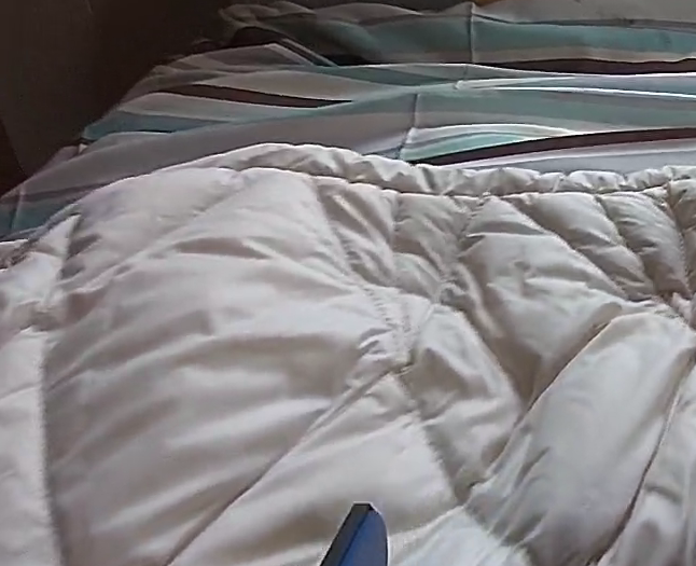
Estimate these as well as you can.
Q1. Depth to the spot at pixel (462, 121), please.
A1. 0.578 meters

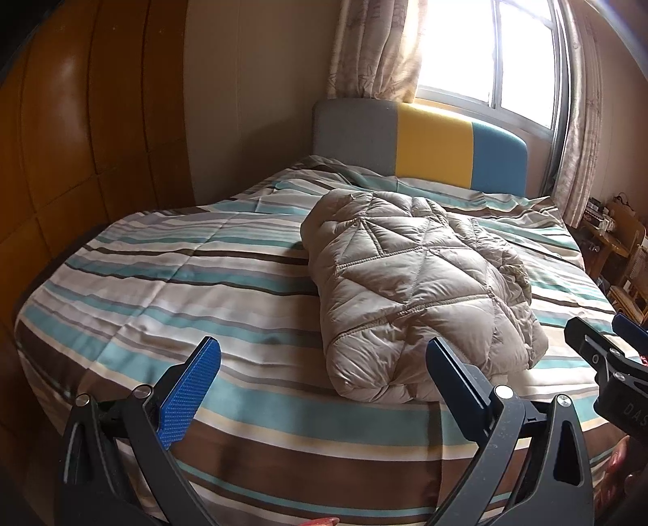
Q2. Depth to the spot at pixel (305, 382), please.
A2. 0.269 meters

